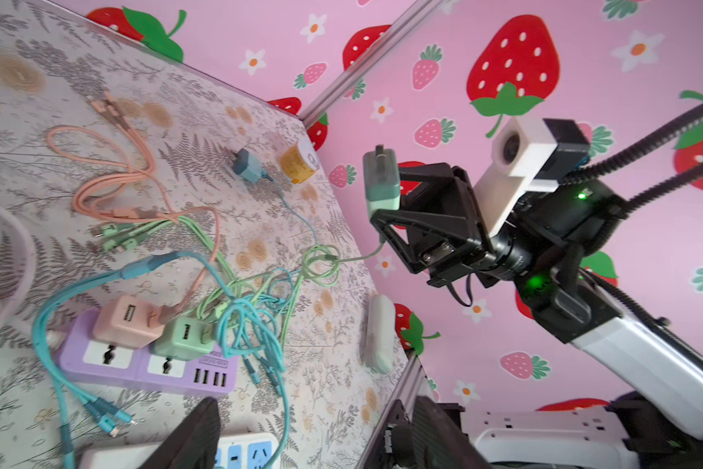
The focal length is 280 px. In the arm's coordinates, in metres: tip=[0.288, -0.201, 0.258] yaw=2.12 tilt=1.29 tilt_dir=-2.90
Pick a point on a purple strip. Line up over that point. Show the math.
Purple strip: pixel (147, 365)
Spot straight below the gripper: (100, 463)
Offset right in the image ≈ 0.007 m
Offset up in the image ≈ 0.069 m
Image right, in the arm's axes = (cos(yaw), sin(yaw)) = (cos(2.12), sin(2.12)) = (-0.522, 0.853)
Image up, in the arm's axes = (-sin(yaw), cos(yaw)) = (-0.853, -0.522)
Move = offset right × image right + offset up × image up = 0.007 × (-0.522, 0.853) + 0.069 × (-0.853, -0.522) = (-0.063, -0.030) m
Goal = tip + move = (0.288, -0.201) + (-0.063, -0.030) = (0.225, -0.231) m
Length of the move = √((-0.063)² + (-0.030)²) = 0.070 m
Lined up before moving (within 0.02 m)? 0.070 ≥ 0.02, so no
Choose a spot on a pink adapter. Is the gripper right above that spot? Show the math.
Pink adapter: pixel (127, 320)
Spot straight below the gripper: (100, 463)
Offset right in the image ≈ -0.032 m (as if seen from straight overhead; perspective puts the point's pixel right of the landing spot)
Offset up in the image ≈ 0.080 m
Image right, in the arm's axes = (cos(yaw), sin(yaw)) = (cos(2.12), sin(2.12)) = (-0.522, 0.853)
Image up, in the arm's axes = (-sin(yaw), cos(yaw)) = (-0.853, -0.522)
Move = offset right × image right + offset up × image up = -0.032 × (-0.522, 0.853) + 0.080 × (-0.853, -0.522) = (-0.052, -0.069) m
Goal = tip + move = (0.288, -0.201) + (-0.052, -0.069) = (0.236, -0.270) m
Length of the move = √((-0.052)² + (-0.069)²) = 0.086 m
Lined up (within 0.02 m)? 0.086 ≥ 0.02, so no
